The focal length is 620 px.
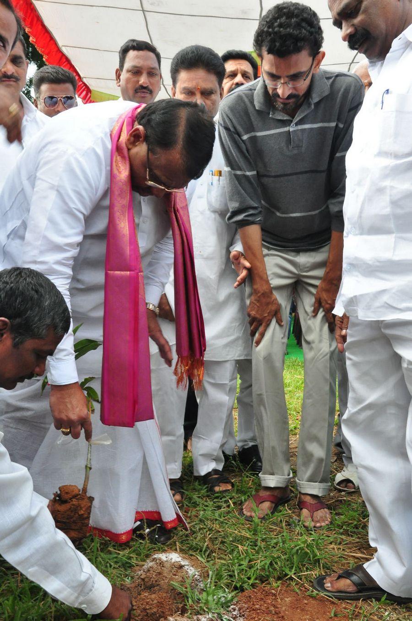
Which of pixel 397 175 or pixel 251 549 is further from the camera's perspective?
pixel 251 549

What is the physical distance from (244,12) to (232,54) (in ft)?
7.99

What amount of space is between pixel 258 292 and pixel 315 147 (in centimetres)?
77

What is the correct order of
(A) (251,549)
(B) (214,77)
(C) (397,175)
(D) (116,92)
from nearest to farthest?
(C) (397,175) → (A) (251,549) → (B) (214,77) → (D) (116,92)

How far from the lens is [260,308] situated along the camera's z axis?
125 inches

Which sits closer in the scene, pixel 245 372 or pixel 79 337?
pixel 79 337

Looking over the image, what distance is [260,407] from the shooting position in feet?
10.5

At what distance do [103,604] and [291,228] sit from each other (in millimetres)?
2004

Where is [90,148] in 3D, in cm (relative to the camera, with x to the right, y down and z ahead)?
(-44, -62, 239)

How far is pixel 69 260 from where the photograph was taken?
2348 millimetres

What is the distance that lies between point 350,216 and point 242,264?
1.00 metres

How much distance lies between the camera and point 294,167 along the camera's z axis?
3.13 metres

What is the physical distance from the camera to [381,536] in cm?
233

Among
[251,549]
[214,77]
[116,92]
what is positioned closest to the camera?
[251,549]

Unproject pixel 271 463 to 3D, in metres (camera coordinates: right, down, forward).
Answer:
(0.33, 0.77, 3.15)

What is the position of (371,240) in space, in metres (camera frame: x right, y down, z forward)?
(0.58, -0.25, 2.20)

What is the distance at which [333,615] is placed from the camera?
2254 mm

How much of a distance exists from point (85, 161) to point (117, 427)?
1.14 m

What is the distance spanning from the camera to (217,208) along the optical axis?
3502mm

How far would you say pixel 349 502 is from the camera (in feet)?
10.8

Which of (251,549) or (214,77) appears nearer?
(251,549)

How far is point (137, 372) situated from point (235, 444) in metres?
1.78

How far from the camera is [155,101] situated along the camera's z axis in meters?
2.47
